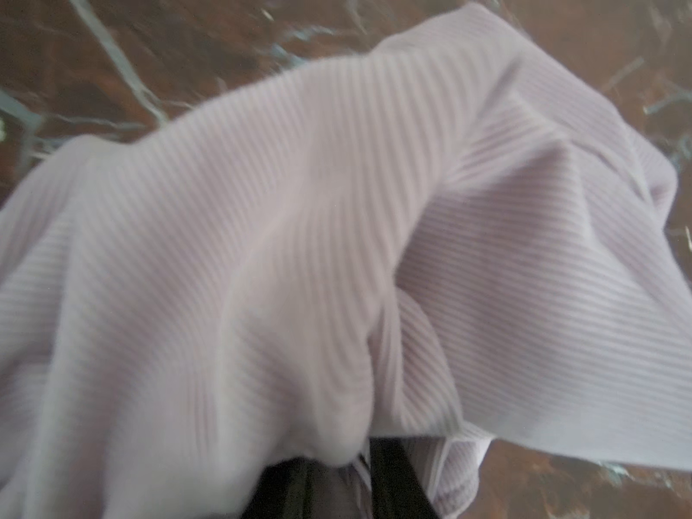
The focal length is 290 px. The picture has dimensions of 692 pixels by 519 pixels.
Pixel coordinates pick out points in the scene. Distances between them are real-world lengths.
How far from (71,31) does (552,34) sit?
8.56 inches

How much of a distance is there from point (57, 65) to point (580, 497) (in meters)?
0.28

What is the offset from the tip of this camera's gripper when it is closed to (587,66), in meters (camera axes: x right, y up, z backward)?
(0.131, 0.147, -0.062)

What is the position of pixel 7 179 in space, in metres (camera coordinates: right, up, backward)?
(-0.119, 0.026, -0.101)

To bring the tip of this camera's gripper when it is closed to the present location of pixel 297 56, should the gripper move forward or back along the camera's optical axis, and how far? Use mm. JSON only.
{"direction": "forward", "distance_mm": 30}

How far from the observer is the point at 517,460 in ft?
0.45

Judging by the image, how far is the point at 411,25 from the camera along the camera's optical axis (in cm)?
13.6

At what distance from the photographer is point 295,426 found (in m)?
0.07

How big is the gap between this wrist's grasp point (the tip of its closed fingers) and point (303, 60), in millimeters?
135

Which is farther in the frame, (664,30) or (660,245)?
(664,30)

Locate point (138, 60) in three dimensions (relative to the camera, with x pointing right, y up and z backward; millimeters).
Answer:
(-80, 72, -112)

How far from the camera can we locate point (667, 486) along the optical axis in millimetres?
155

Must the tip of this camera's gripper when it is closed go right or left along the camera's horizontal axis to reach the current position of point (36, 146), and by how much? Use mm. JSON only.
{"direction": "left", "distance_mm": 110}

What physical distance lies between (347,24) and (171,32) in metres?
0.07

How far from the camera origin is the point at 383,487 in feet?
0.21

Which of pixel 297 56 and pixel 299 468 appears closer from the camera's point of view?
pixel 299 468

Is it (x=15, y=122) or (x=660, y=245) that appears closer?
(x=660, y=245)

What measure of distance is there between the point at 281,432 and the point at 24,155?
128 mm

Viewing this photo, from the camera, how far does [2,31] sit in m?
0.10

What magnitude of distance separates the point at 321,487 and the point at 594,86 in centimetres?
21.5

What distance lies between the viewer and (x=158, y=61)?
0.371ft

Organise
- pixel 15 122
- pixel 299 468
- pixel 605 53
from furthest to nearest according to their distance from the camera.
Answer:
1. pixel 605 53
2. pixel 15 122
3. pixel 299 468

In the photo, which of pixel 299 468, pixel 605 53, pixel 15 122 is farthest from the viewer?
pixel 605 53

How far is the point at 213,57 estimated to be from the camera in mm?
117

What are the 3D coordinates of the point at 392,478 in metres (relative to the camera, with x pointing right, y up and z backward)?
(0.010, -0.046, -0.065)

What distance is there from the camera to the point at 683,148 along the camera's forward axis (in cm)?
16.8
